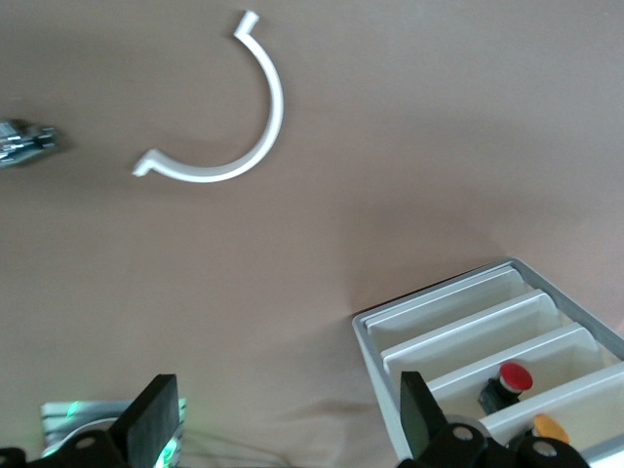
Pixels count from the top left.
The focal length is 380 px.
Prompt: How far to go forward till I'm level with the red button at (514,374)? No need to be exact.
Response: about 279 millimeters

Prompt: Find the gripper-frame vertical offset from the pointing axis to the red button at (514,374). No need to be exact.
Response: down 128 millimeters

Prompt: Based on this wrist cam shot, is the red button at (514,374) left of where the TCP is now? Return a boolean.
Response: false

